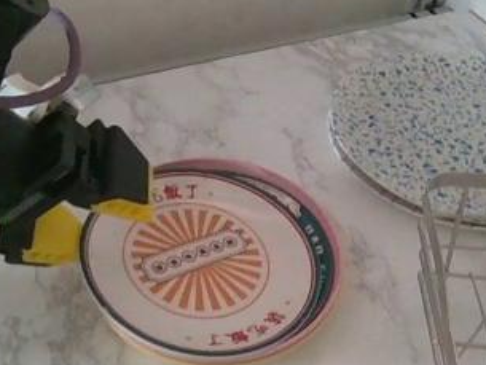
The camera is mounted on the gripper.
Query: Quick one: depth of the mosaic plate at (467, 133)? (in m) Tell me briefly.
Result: Its depth is about 0.609m.
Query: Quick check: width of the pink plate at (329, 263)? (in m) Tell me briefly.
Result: Something like 0.194m.
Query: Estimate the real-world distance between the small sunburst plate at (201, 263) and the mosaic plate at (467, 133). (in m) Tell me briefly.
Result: The distance is about 0.305m.
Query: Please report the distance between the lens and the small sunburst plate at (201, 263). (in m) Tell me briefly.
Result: Its depth is about 0.485m.
